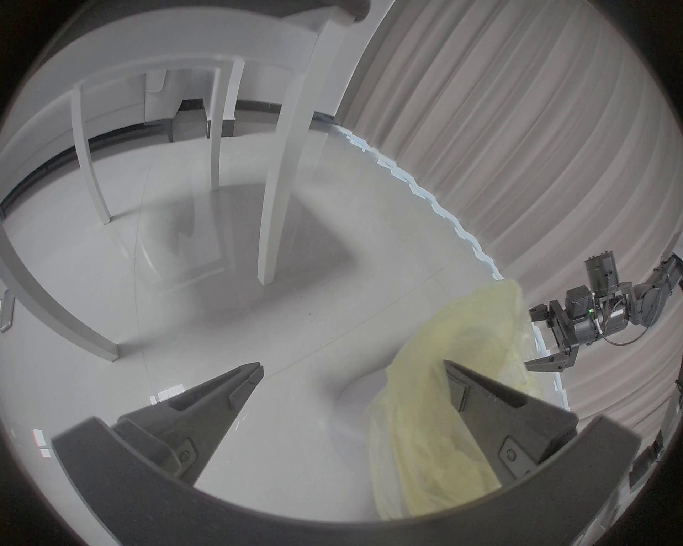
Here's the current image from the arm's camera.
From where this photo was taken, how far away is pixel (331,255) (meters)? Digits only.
0.49
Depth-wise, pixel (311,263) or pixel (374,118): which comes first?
pixel (311,263)
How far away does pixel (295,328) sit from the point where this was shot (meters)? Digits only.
0.34
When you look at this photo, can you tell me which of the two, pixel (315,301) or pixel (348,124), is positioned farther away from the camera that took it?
pixel (348,124)
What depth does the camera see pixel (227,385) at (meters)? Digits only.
0.06
